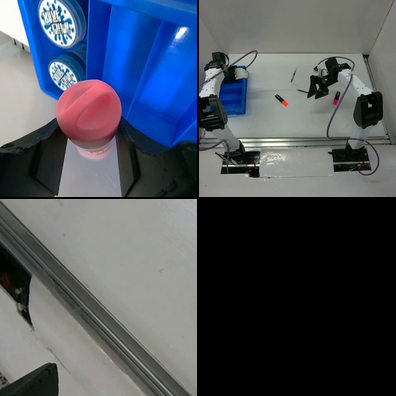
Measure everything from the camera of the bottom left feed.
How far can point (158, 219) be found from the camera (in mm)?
295

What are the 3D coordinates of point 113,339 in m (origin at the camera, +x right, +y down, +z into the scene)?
(0.020, 0.057, 0.435)

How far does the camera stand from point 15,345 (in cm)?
75.4

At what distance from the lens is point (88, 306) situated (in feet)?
1.487

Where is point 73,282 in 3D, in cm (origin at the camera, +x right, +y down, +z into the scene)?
(-3.4, -2.0, 46.3)

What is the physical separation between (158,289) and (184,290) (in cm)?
3.3

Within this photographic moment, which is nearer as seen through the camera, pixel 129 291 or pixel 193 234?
pixel 193 234

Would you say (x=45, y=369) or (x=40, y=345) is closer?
(x=45, y=369)

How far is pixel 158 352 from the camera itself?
0.367m

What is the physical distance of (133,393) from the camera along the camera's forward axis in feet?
1.420

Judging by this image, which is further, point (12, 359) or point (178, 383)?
point (12, 359)

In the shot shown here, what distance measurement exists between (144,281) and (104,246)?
2.56 inches

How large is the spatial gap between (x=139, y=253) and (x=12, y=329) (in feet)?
1.549

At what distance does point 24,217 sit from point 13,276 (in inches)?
4.99

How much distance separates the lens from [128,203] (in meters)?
0.318

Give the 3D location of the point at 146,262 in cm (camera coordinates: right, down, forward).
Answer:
(4.9, -3.6, 32.8)

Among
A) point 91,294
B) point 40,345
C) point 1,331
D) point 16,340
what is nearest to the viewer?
point 91,294

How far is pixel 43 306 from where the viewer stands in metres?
0.540

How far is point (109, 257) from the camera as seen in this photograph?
14.67 inches

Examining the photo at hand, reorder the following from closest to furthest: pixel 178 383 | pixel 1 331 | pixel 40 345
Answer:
pixel 178 383
pixel 40 345
pixel 1 331

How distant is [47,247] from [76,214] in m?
0.097

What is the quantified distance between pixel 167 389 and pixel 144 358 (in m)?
0.048

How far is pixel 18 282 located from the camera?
57.3 centimetres
